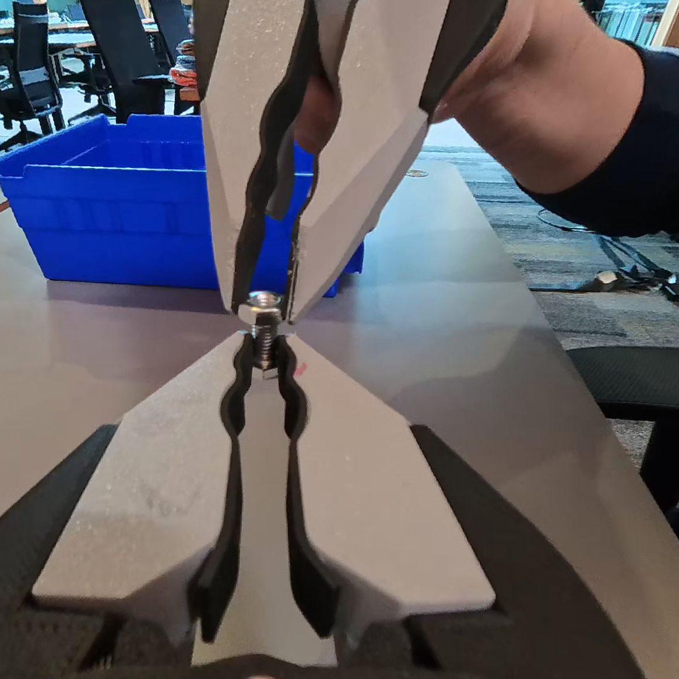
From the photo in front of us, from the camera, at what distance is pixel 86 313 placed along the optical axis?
0.358 metres

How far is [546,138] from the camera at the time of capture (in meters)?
0.280

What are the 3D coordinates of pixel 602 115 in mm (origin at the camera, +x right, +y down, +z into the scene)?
(132, -114, 281)

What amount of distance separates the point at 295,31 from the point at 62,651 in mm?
158

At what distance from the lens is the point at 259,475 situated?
0.238 meters

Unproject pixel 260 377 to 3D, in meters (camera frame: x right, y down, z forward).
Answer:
(-0.055, 0.026, 0.304)

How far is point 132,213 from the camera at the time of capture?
357 mm

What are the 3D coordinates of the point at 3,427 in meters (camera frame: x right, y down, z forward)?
(-0.199, 0.052, 0.246)

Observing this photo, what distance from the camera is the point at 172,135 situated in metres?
0.516

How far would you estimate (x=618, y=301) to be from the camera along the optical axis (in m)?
2.128

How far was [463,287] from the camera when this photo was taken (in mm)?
437

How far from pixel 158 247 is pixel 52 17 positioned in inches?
248.89

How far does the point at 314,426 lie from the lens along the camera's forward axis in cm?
9.5

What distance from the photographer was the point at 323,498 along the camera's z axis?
0.255 ft
